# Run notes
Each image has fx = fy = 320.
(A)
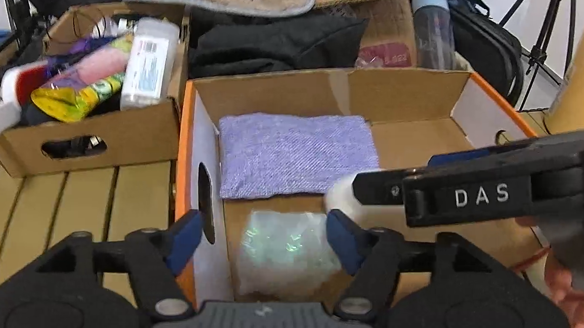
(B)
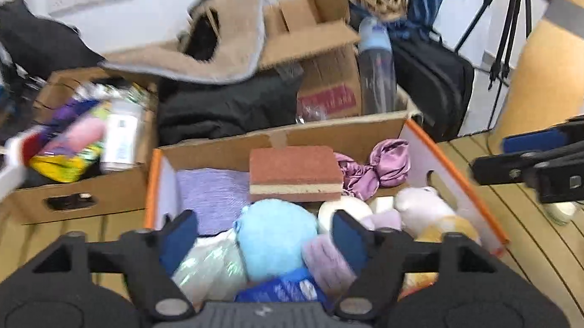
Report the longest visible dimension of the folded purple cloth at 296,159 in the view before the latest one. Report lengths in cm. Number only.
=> 13.5
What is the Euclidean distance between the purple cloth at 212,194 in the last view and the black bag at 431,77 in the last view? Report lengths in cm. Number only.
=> 39.3
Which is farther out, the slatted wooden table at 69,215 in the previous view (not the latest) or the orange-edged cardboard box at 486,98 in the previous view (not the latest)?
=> orange-edged cardboard box
